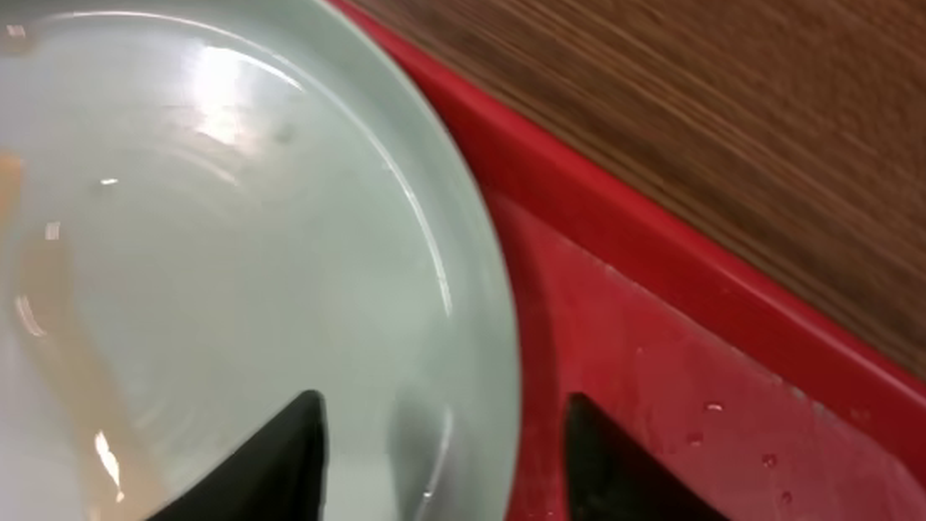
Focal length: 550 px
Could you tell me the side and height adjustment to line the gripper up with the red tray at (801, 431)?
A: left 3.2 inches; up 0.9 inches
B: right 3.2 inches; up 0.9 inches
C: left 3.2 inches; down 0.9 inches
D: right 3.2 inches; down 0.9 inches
D
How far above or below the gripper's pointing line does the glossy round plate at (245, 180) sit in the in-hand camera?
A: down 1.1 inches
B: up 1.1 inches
B
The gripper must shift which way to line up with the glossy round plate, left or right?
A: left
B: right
A
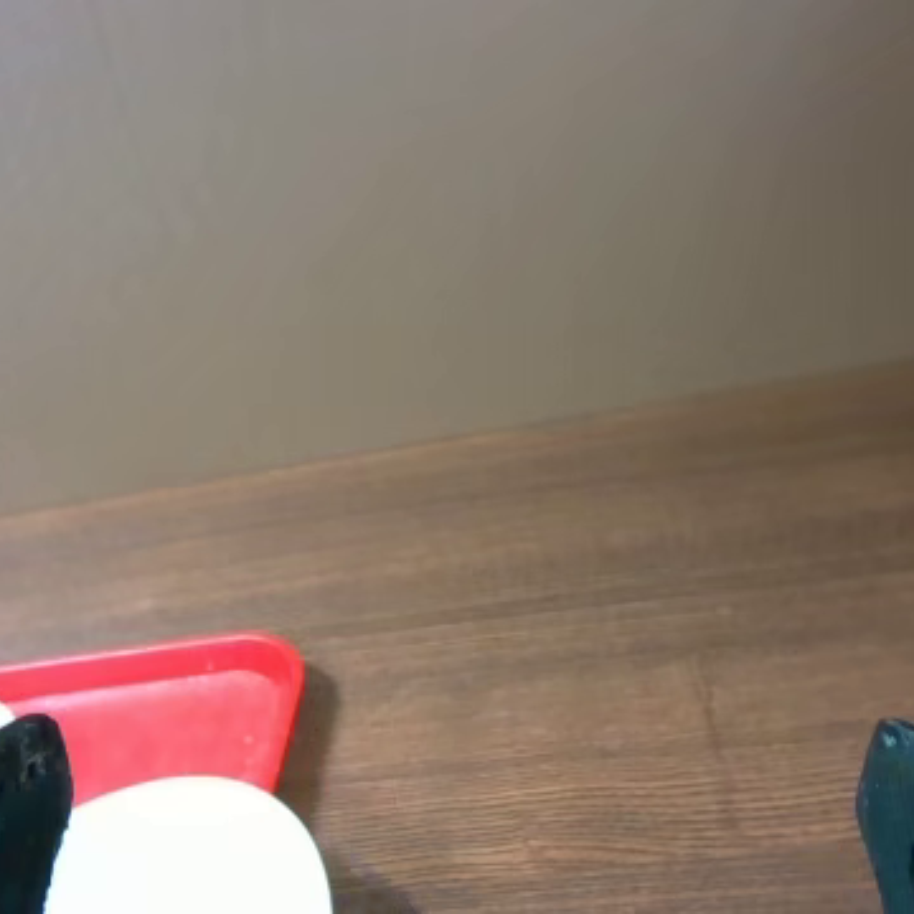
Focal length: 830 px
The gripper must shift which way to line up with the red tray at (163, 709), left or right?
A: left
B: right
A
